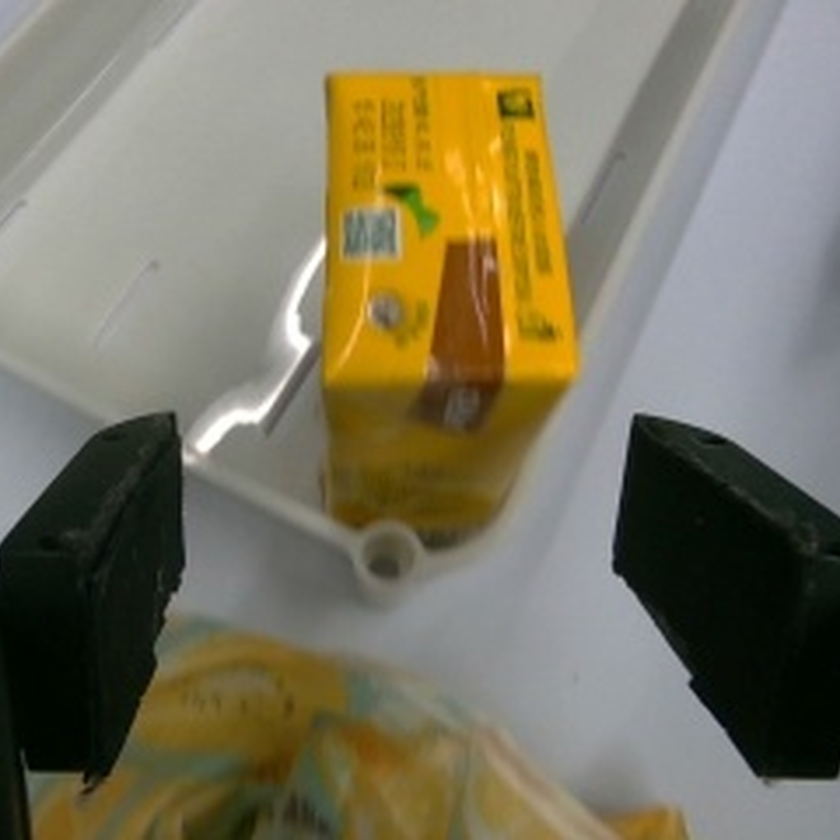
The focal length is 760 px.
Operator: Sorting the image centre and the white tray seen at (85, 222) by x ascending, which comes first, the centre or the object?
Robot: the object
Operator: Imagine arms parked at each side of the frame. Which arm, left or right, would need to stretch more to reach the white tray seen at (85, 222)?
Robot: right
